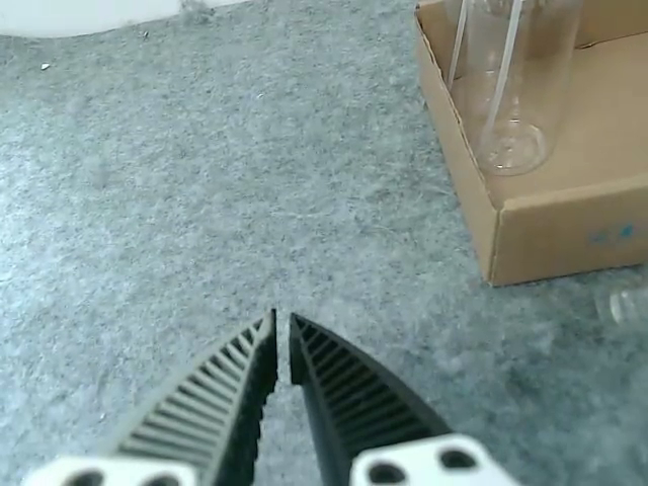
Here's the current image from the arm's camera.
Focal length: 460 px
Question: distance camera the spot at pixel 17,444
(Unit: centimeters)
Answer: 20.9 centimeters

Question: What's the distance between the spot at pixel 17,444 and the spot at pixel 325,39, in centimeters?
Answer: 31.3 centimeters

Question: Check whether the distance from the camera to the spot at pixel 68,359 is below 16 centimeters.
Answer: No

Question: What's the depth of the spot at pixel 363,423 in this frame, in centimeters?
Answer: 8.8 centimeters

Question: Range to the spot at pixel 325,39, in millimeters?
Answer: 343 millimeters

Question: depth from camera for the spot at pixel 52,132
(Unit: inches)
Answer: 14.1 inches

